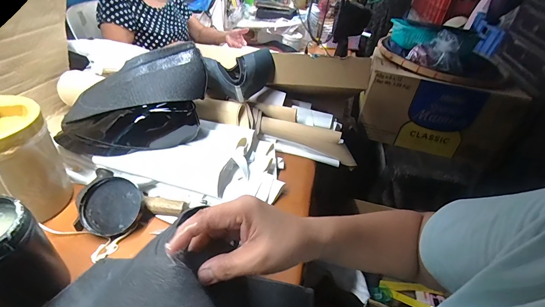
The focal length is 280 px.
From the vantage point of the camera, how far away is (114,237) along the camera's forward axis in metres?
0.450

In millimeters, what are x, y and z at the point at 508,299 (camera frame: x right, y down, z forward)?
(190, 118, 228)

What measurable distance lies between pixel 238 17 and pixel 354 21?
0.596 m

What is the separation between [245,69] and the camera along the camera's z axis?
1.810ft

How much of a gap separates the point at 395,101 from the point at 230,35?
2.241 ft

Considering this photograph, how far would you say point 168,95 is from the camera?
0.490m

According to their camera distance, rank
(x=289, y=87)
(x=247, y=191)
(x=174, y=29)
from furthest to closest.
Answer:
(x=174, y=29)
(x=289, y=87)
(x=247, y=191)

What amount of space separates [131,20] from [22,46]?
479 mm

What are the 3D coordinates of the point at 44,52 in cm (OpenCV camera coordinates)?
(-48.6, -21.6, 60.4)

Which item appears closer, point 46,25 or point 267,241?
point 267,241

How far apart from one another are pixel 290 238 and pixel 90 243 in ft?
1.130

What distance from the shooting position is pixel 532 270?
8.27 inches

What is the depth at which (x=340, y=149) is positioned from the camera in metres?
0.626

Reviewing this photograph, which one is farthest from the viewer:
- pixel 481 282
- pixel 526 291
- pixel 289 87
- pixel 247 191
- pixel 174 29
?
pixel 174 29

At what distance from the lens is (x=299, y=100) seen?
76.5cm

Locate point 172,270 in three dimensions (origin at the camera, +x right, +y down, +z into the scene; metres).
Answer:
(-0.081, 0.095, 0.230)

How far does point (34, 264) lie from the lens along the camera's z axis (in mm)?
339

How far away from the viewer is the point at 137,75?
48.6 cm

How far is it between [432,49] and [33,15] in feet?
3.432

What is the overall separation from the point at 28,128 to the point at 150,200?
20.0 cm

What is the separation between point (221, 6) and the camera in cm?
132.4

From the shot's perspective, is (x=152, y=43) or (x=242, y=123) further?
(x=152, y=43)

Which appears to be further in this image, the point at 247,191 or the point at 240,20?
the point at 240,20
